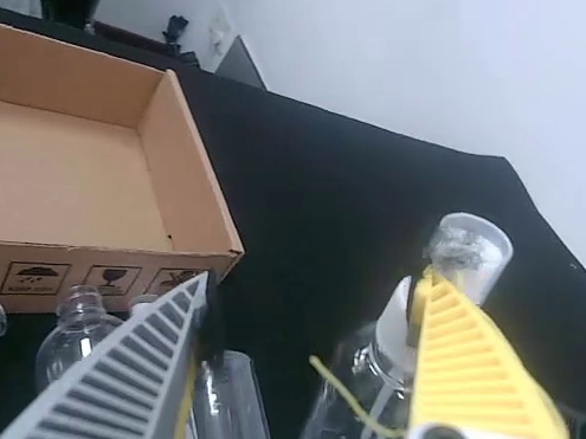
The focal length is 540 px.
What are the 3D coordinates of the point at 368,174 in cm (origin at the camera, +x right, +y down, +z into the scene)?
(7.6, -4.5, 54.2)

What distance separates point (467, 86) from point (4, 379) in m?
0.700

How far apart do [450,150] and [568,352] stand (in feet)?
0.989

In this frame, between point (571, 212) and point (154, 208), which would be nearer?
point (154, 208)

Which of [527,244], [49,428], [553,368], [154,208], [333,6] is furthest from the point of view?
[333,6]

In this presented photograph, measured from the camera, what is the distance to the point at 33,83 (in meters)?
0.319

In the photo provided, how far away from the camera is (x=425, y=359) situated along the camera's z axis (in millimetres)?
105

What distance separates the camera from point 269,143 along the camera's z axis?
48.0 cm

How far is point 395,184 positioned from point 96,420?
1.640 feet

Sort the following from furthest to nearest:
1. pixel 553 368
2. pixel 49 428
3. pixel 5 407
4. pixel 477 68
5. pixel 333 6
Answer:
pixel 333 6 → pixel 477 68 → pixel 553 368 → pixel 5 407 → pixel 49 428

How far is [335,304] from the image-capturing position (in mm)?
376

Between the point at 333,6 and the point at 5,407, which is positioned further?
the point at 333,6

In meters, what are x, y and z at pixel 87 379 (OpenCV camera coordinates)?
(-0.034, 0.026, 0.088)

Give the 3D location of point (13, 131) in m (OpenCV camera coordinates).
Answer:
(-0.171, -0.054, 0.324)

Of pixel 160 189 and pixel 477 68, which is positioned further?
pixel 477 68

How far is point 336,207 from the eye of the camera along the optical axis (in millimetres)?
466

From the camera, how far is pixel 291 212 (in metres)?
0.426

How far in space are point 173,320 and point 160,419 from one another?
0.023 m

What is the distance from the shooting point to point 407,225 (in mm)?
514

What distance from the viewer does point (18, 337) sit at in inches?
9.28

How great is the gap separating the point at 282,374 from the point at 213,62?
129.9 cm

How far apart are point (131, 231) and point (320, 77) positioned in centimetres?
80.7

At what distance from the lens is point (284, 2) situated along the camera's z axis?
1190 millimetres
